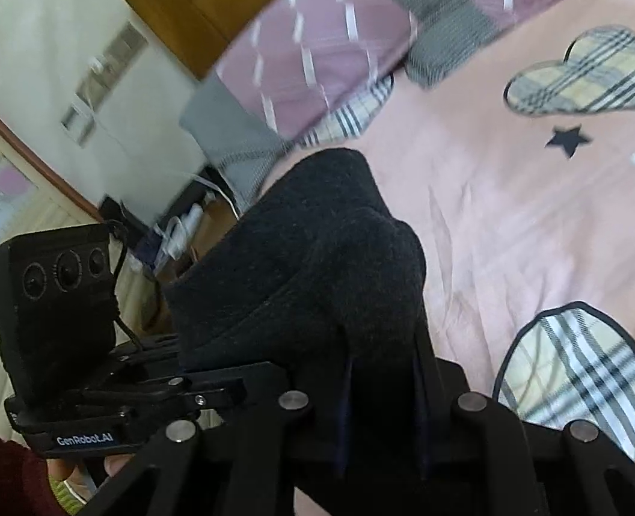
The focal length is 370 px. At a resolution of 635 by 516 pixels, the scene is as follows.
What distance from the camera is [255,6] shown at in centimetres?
68.0

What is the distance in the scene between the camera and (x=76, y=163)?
941mm

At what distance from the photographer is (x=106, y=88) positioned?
819mm

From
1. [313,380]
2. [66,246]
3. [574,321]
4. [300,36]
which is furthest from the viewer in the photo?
[300,36]

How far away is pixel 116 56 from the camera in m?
0.769

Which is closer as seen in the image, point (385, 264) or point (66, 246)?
point (385, 264)

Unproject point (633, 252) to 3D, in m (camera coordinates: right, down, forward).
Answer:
(0.215, 0.000, 0.186)

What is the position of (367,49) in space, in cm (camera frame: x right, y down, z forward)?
(7.3, -34.7, 54.2)

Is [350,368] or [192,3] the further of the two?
[192,3]

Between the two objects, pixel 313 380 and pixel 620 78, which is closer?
pixel 313 380

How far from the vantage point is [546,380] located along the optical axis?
19.3cm

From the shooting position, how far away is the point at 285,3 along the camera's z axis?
2.033 feet

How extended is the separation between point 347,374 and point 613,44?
47.2 centimetres

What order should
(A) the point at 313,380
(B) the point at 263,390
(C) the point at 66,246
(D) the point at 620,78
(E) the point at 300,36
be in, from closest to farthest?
(A) the point at 313,380 < (B) the point at 263,390 < (C) the point at 66,246 < (D) the point at 620,78 < (E) the point at 300,36

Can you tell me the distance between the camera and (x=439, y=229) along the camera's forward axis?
1.066 ft

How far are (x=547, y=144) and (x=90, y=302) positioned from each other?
387mm

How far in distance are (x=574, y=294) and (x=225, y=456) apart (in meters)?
0.238

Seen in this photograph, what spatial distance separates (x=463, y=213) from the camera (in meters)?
0.316

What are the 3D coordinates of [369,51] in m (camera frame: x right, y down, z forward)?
(0.077, -0.343, 0.544)

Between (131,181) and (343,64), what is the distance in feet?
2.503

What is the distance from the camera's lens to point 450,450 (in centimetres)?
6.6

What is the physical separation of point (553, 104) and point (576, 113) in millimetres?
36
